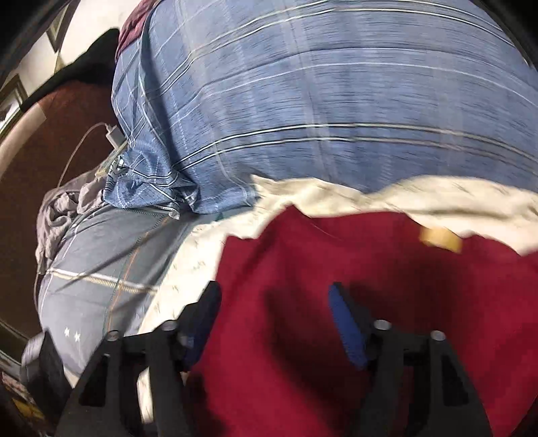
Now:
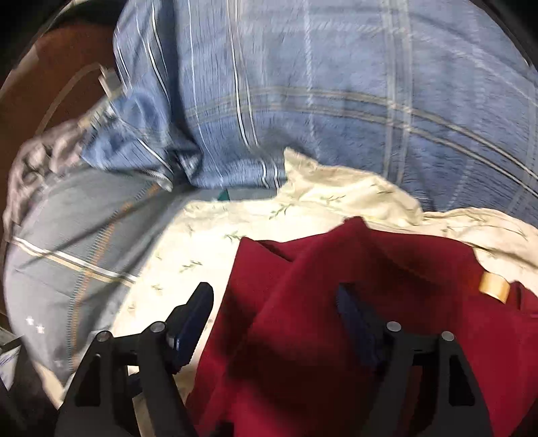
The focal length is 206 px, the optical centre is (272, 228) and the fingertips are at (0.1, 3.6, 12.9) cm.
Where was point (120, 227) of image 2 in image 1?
[144, 250]
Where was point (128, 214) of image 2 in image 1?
[149, 240]
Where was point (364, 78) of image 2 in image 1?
[289, 112]
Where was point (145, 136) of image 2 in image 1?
[153, 179]
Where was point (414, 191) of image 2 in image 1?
[351, 183]
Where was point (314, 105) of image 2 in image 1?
[262, 139]
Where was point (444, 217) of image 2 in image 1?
[382, 196]
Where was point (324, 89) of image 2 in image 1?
[266, 127]
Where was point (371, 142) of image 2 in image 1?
[306, 156]
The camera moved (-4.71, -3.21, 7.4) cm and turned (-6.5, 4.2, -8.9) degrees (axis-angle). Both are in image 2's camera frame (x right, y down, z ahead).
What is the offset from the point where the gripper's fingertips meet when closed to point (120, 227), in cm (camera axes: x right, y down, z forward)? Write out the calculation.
Same point in image 1: (144, 250)
Lens distortion: noticeable, but triangulation still works here
Corrected for the turn = (144, 250) rotated by (6.5, -4.2, 8.9) degrees = (122, 205)
Shift in y = 205 - 227 = -22 px
Pixels from centre = 205 - 228 = -23 px
Depth = (focal length × move down - pixels from centre × move ahead) / shift = (206 × (-3.21) - (-23) × 7.4) / (-22) = (-661.26 - (-170.2)) / (-22) = -491.06 / (-22) = 22.3 cm
Right of the camera ≈ -20.4 cm
Down from the camera ≈ -0.1 cm
Offset = (right, down, depth) - fingertips = (-20.4, -0.1, 22.3) - (0.1, 3.6, 12.9) = (-20.5, -3.7, 9.4) cm
Between the fingers? no
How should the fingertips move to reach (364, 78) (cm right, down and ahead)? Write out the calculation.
Same point in image 1: (289, 112)
Lens distortion: too large to triangulate
Estimated depth ≈ 12.2 cm
Right of the camera ≈ 7.5 cm
Down from the camera ≈ -12.1 cm
Offset = (right, down, depth) - fingertips = (7.5, -12.1, 12.2) - (0.1, 3.6, 12.9) = (7.4, -15.7, -0.7) cm
Between the fingers? no
